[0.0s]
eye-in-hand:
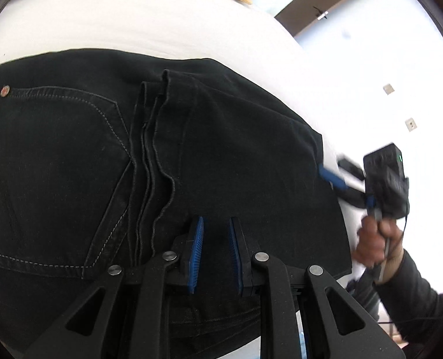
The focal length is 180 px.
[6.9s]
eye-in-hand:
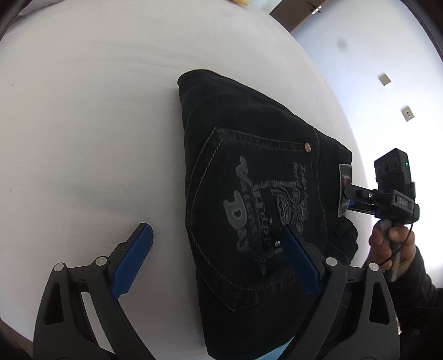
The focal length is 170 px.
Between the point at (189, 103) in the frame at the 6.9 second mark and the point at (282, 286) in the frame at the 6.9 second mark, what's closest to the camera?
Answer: point at (282, 286) in the frame at the 6.9 second mark
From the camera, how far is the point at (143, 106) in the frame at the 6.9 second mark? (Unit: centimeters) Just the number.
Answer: 15.8
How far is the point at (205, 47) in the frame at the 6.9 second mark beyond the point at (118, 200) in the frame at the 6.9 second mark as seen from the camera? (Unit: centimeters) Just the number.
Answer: 12.3
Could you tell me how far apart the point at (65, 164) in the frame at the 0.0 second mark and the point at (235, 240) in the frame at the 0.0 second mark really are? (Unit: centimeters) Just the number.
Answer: 11.7
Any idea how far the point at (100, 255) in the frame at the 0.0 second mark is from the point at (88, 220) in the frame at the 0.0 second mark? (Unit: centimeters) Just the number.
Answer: 2.3
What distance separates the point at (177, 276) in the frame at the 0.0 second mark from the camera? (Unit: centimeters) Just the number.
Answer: 6.7
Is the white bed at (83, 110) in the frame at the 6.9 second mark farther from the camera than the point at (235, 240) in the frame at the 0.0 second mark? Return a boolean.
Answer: true
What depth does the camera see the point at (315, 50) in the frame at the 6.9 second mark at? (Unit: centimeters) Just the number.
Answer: 147.4
